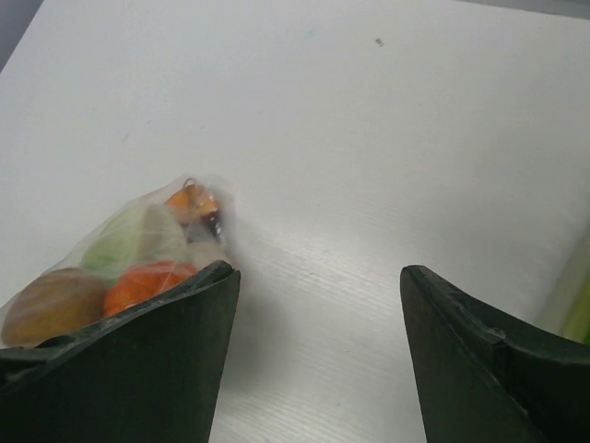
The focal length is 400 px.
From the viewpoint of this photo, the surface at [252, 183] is 17in away.
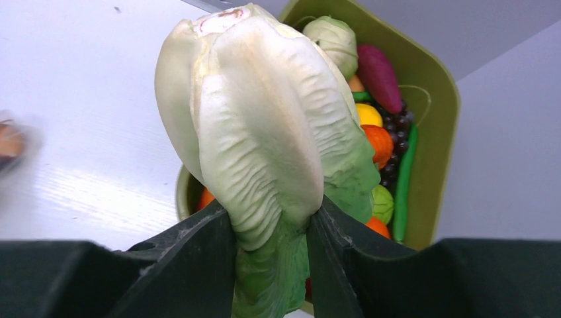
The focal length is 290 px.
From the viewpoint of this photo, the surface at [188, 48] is 4in away.
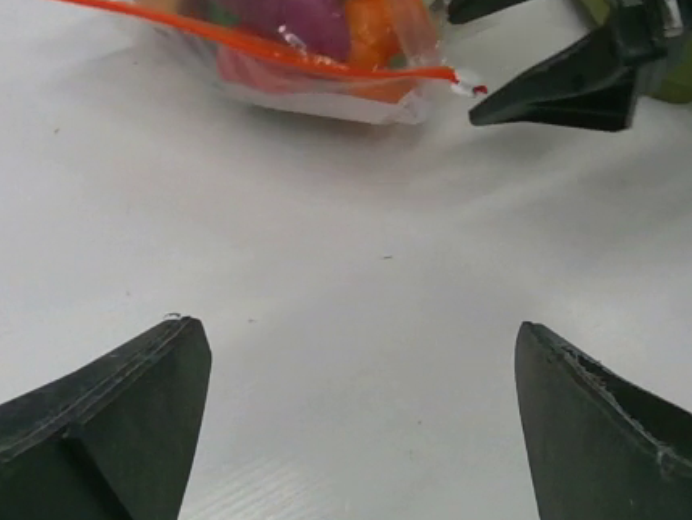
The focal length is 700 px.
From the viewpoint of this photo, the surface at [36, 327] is 15in away.
